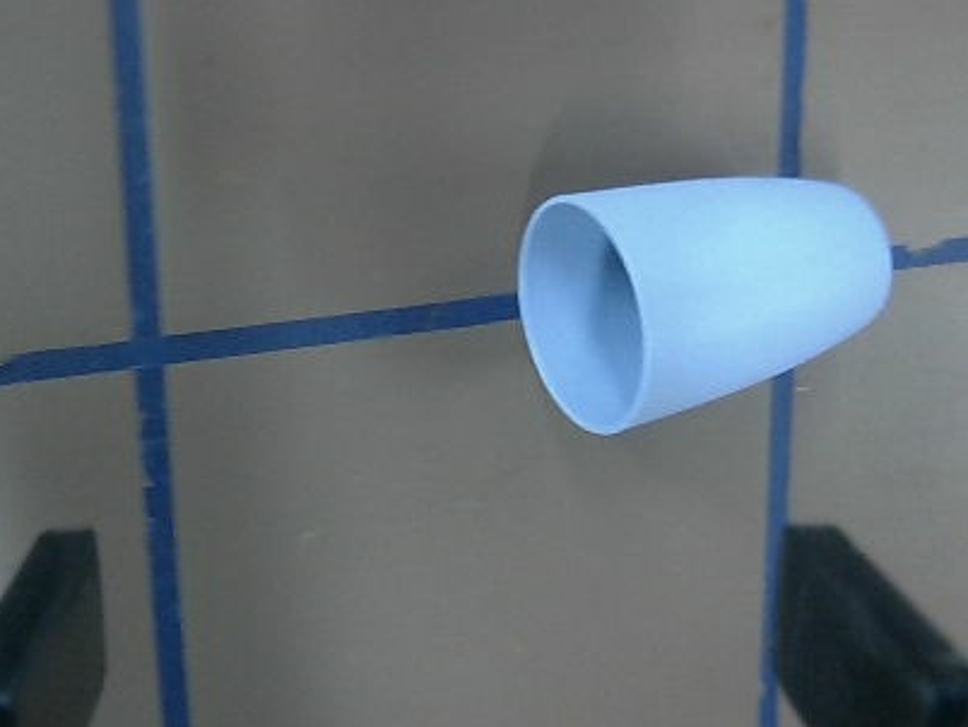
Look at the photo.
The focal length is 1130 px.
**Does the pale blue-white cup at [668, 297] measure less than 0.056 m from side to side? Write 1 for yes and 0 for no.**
0

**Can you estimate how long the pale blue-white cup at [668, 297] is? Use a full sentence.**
The length of the pale blue-white cup at [668, 297] is about 12.0 cm.

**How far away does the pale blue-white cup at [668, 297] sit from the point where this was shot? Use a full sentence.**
The pale blue-white cup at [668, 297] lies at roughly 33.0 cm from the camera.

